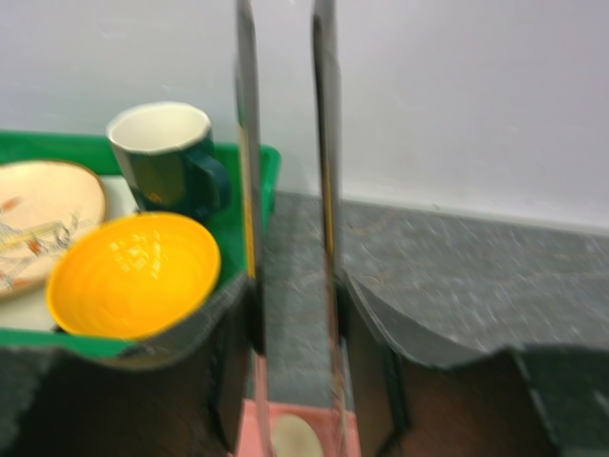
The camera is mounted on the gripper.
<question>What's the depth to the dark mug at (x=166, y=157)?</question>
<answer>The dark mug at (x=166, y=157) has a depth from the camera of 29.6 cm.</answer>
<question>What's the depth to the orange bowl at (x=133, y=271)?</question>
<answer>The distance from the camera to the orange bowl at (x=133, y=271) comes out to 30.5 cm.</answer>
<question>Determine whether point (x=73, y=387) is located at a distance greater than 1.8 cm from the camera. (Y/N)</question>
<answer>Y</answer>
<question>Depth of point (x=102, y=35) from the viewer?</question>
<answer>Point (x=102, y=35) lies at roughly 38.3 cm from the camera.</answer>
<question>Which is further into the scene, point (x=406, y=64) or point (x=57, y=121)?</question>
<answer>Comparing how far point (x=406, y=64) and point (x=57, y=121) are from the camera, the farther is point (x=57, y=121).</answer>
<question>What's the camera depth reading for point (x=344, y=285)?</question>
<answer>Relative to the camera, point (x=344, y=285) sits at a depth of 13.2 cm.</answer>
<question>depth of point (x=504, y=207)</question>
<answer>The estimated depth of point (x=504, y=207) from the camera is 43.9 cm.</answer>
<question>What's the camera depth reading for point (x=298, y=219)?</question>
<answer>The estimated depth of point (x=298, y=219) from the camera is 40.8 cm.</answer>
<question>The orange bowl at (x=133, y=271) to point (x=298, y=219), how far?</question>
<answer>Point (x=298, y=219) lies at a distance from the orange bowl at (x=133, y=271) of about 17.6 cm.</answer>
